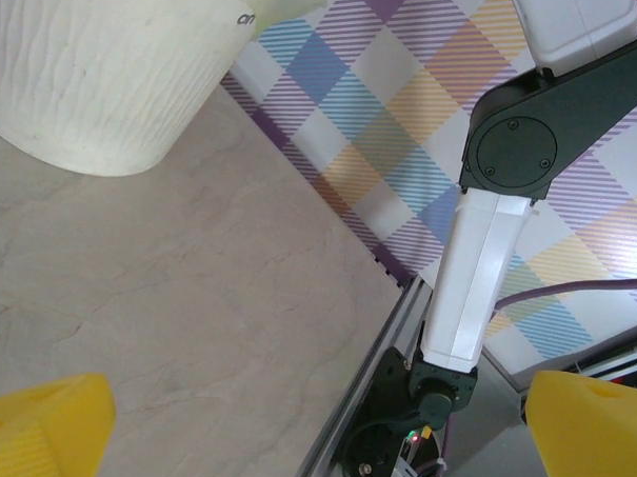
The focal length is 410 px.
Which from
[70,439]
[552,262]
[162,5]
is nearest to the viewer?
[70,439]

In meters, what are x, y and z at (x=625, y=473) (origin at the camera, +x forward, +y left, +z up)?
(0.066, -0.049, -0.038)

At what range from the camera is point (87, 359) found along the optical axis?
34.2 centimetres

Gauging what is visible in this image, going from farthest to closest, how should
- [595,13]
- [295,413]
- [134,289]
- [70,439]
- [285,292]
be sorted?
[285,292]
[295,413]
[134,289]
[595,13]
[70,439]

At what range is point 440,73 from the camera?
0.637m

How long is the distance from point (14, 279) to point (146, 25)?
0.769 ft

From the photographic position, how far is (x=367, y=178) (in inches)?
29.70

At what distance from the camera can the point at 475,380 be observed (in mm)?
409

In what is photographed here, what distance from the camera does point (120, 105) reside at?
375mm

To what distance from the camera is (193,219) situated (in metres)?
0.504

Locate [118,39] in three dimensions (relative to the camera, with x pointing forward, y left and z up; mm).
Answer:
(316, 155, 154)

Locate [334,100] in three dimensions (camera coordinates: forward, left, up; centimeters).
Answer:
(72.7, -2.8, 24.3)

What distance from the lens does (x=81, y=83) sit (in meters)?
0.346

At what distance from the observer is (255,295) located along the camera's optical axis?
1.637ft

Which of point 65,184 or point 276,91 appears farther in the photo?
point 276,91

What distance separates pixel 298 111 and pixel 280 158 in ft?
0.381

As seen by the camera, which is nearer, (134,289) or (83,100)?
(83,100)

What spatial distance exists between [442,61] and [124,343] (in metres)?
0.578

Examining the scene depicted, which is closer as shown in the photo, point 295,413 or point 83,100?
point 83,100

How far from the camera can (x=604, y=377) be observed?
67.1 centimetres

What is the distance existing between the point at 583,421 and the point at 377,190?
693 millimetres

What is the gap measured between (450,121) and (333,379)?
43.5 cm

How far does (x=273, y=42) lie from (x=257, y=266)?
17.24 inches
